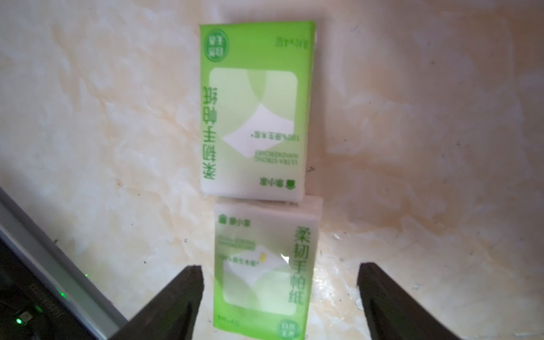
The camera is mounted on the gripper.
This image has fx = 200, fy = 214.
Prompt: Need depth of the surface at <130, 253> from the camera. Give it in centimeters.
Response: I'd say 15.2 centimeters.

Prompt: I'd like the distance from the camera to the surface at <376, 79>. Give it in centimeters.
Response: Maybe 10.2 centimeters.

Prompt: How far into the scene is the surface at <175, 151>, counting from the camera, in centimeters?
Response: Somewhere near 13.0 centimeters.

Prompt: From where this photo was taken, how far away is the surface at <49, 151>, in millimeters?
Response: Estimated at 148 millimeters.

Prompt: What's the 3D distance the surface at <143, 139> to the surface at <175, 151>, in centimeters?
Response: Approximately 2.3 centimeters.

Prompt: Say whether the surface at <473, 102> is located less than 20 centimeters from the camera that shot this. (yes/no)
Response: yes

